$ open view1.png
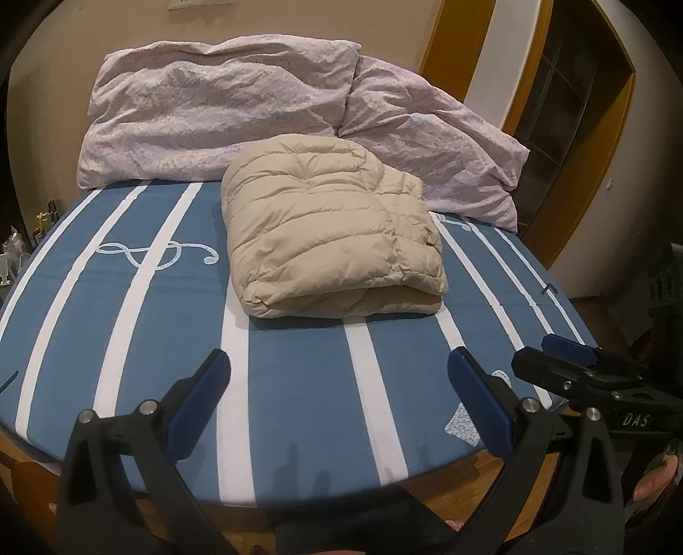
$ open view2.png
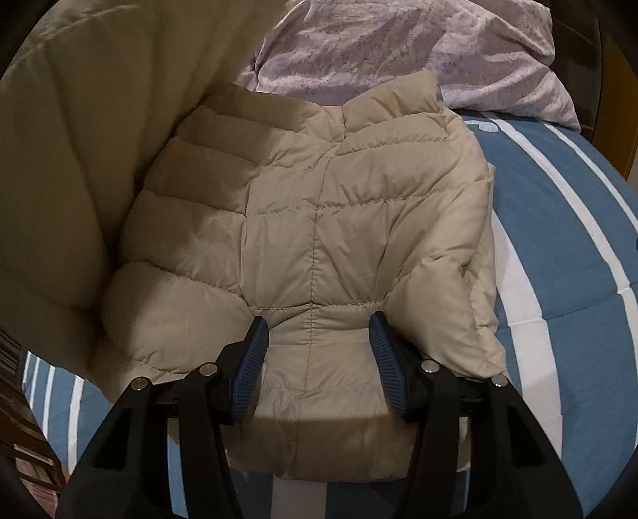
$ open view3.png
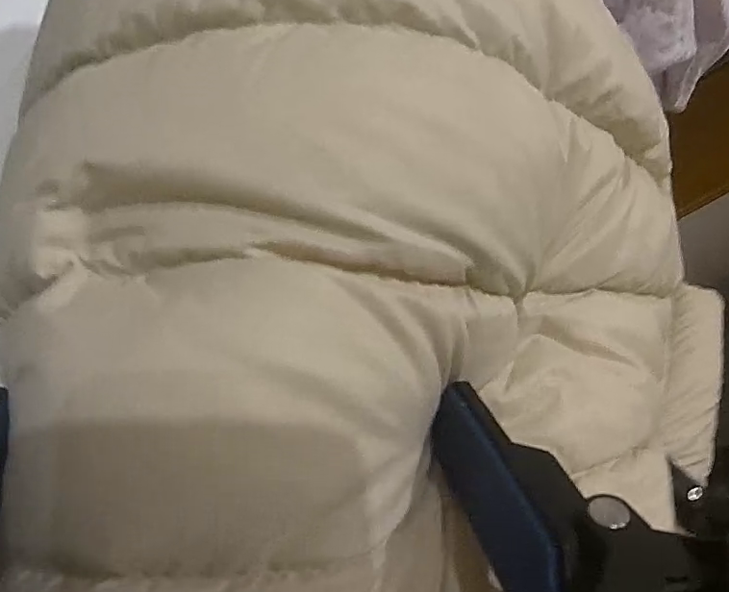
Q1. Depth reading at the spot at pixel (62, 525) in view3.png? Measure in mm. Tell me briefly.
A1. Around 83 millimeters.

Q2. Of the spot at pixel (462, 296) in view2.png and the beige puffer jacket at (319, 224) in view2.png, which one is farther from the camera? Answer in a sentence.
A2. The farther one is the beige puffer jacket at (319, 224) in view2.png.

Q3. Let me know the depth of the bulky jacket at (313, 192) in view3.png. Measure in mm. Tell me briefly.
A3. Approximately 94 millimeters.

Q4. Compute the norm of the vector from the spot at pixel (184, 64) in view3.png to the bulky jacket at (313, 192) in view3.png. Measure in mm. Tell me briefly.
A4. approx 36 millimeters

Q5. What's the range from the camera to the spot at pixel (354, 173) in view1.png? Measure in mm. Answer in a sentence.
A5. The spot at pixel (354, 173) in view1.png sits about 363 millimeters away.

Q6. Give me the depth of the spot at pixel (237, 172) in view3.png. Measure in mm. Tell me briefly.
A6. 94 millimeters, roughly.

